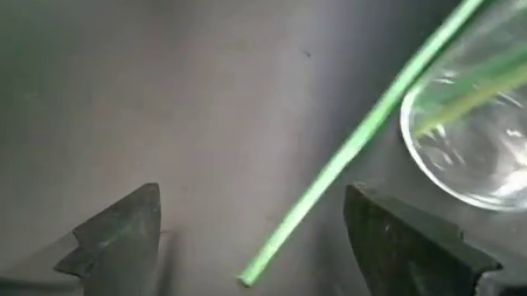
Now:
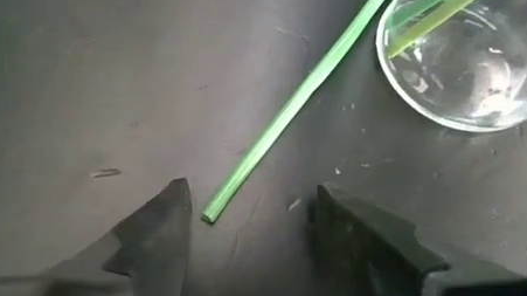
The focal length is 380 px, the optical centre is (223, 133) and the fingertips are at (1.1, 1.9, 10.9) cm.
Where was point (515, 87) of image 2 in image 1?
out of view
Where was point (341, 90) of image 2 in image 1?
[369, 166]
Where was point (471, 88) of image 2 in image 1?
[494, 167]
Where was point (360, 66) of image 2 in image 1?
[386, 144]
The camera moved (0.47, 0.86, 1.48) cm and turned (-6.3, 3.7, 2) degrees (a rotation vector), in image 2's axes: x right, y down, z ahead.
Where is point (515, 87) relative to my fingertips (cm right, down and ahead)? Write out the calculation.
Same point in image 1: out of view, so can't triangulate
Depth by eye ≈ 11.3 cm
Right of the camera = (x - centre x) · depth / focal length = (515 - 223) · 11.3 / 380 = 8.7 cm
Down from the camera = (y - centre y) · depth / focal length = (87 - 133) · 11.3 / 380 = -1.4 cm
Offset = (right, down, depth) - fingertips = (8.7, -1.4, 11.3) - (1.1, 1.9, 10.9) = (7.6, -3.3, 0.4) cm
Between the fingers? no
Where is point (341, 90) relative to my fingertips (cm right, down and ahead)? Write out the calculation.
Same point in image 1: (369, 166)
Lens distortion: small
Without the rotation = (369, 166) rotated by (6.3, -3.7, -2) degrees = (341, 119)
Parallax in y = 119 - 90 = 29 px
Pixels from centre = 119 - 133 = -14 px
Depth = (focal length · move down - pixels from centre · move ahead) / parallax = (380 · 0.86 - (-14) · 1.48) / 29 = (326.8 - (-20.72)) / 29 = 347.52 / 29 = 12.0 cm
Right of the camera = (x - centre x) · depth / focal length = (341 - 223) · 12.0 / 380 = 3.7 cm
Down from the camera = (y - centre y) · depth / focal length = (90 - 133) · 12.0 / 380 = -1.4 cm
Offset = (right, down, depth) - fingertips = (3.7, -1.4, 12.0) - (1.1, 1.9, 10.9) = (2.6, -3.3, 1.1) cm
Between the fingers? no
